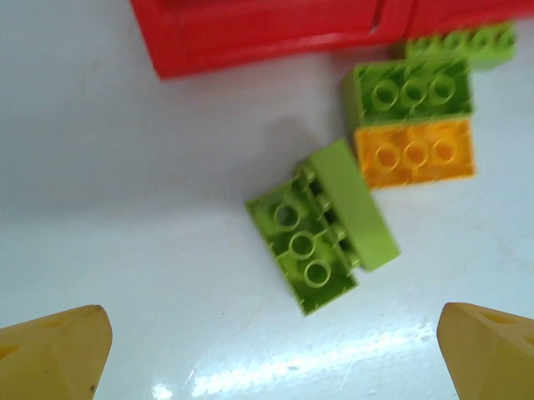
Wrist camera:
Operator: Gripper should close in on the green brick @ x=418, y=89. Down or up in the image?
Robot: up
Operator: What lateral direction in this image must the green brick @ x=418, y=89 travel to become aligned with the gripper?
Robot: left
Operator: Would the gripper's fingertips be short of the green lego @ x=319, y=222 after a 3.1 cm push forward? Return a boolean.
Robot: true
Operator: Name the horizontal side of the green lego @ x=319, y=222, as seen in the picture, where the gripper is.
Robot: left
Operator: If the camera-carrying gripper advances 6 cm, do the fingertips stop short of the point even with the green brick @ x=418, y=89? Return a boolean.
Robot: true
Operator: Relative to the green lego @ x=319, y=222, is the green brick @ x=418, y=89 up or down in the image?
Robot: up
